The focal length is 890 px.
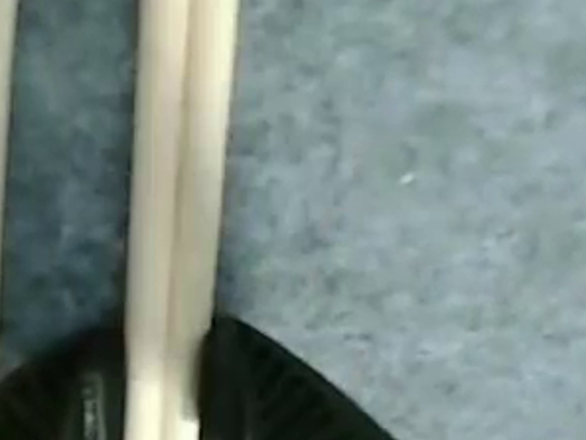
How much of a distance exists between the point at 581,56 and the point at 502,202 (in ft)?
0.08

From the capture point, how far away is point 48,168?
125 mm

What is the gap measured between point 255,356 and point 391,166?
1.36 inches

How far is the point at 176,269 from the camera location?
0.430 ft

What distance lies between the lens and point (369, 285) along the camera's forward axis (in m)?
0.14

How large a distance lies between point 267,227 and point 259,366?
23 mm

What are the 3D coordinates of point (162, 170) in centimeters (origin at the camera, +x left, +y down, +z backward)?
(1.8, -0.7, -12.4)

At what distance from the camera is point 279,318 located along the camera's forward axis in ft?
0.45

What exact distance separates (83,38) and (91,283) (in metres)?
0.04

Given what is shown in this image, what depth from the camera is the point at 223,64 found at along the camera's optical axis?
0.396 ft

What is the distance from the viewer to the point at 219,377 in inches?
4.64

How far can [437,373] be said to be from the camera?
144mm

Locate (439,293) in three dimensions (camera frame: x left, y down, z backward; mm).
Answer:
(-22, 11, -140)

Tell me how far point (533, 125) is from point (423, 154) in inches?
0.64

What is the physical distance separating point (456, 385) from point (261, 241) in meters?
0.04

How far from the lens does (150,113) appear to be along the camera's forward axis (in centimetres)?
12.1

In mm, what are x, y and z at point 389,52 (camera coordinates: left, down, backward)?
(-13, -23, -124)

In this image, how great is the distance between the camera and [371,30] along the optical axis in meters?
0.12
